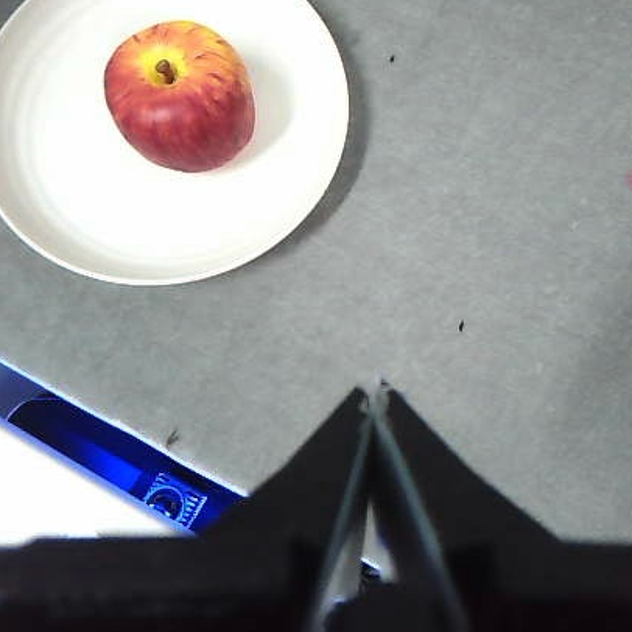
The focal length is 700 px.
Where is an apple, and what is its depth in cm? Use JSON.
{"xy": [179, 101], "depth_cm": 33.5}
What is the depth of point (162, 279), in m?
0.362
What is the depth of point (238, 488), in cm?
35.8
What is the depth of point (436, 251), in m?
0.390
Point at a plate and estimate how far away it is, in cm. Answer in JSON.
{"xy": [117, 218], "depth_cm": 38.2}
